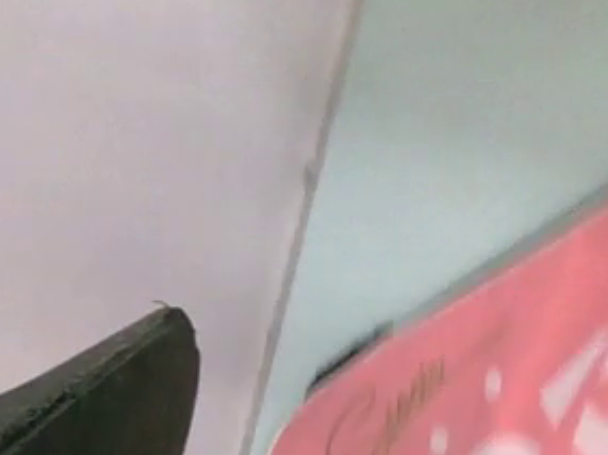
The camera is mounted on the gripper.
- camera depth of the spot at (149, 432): 5 in
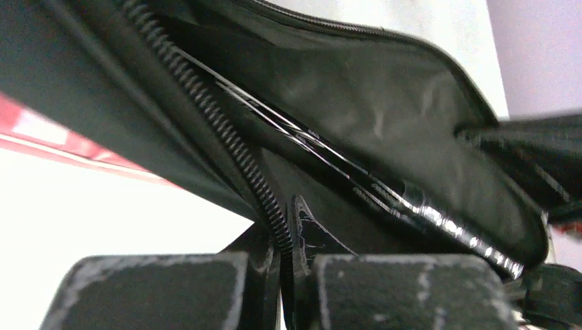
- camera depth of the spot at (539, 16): 23 in
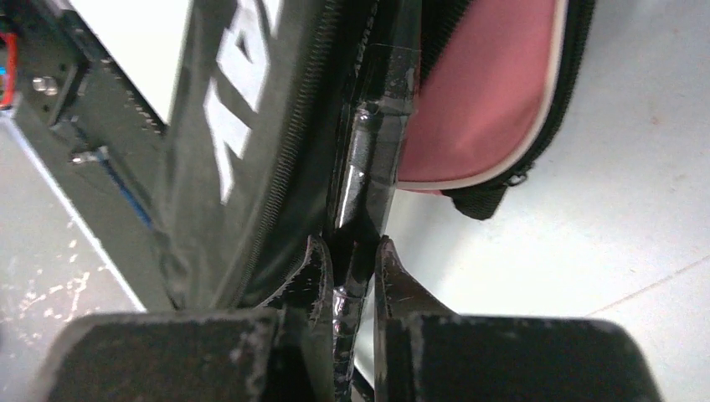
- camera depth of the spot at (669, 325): 6 in
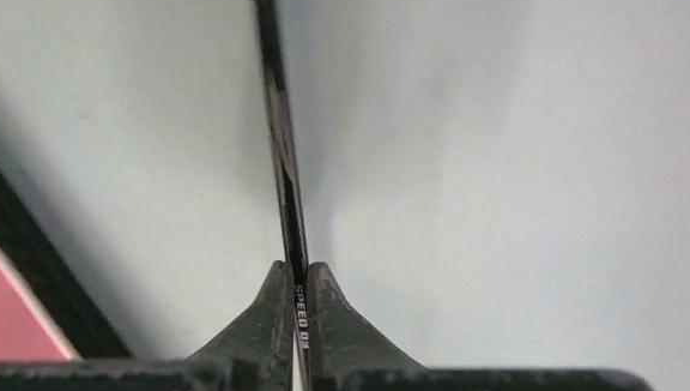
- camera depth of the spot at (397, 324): 7 in
